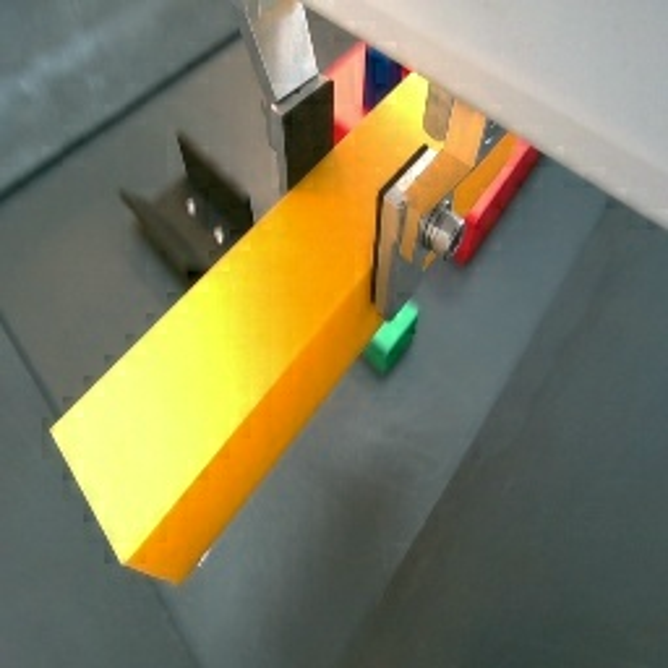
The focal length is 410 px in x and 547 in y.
Of the board near <497, 199> and the bar near <223, 379>, the one with the larger depth is the board.
Between the fixture near <186, 210> and the spot at pixel <306, 429>, the lens is nearest to the spot at pixel <306, 429>.
The z-distance from the camera to the spot at pixel <502, 395> is 35.7 centimetres.
Out of the spot at pixel <395, 97> and the spot at pixel <314, 627>, the one further from the camera is the spot at pixel <314, 627>.
